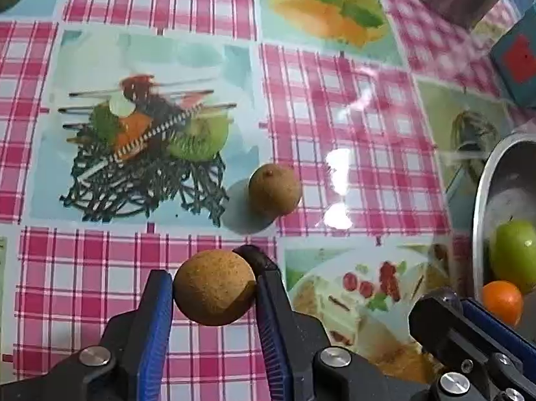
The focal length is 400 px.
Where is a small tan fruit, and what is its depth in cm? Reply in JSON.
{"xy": [215, 286], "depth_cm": 11.2}
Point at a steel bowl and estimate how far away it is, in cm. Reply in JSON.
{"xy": [528, 180], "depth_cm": 24.3}
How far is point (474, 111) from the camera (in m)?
0.264
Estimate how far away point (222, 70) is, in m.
0.222
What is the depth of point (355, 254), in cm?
19.6
